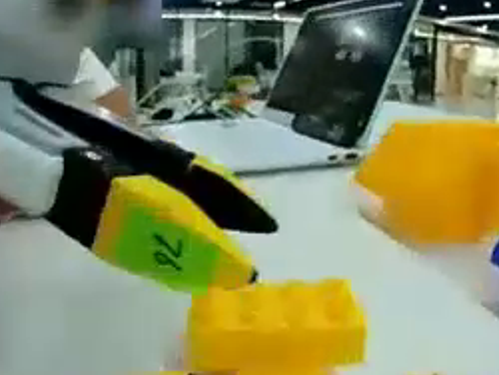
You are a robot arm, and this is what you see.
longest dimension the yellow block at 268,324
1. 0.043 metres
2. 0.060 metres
2. 0.060 metres
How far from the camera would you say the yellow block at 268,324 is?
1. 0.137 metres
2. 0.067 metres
1. 0.137 metres
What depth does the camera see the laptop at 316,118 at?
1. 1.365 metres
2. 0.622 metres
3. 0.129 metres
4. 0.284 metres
2. 0.622 metres
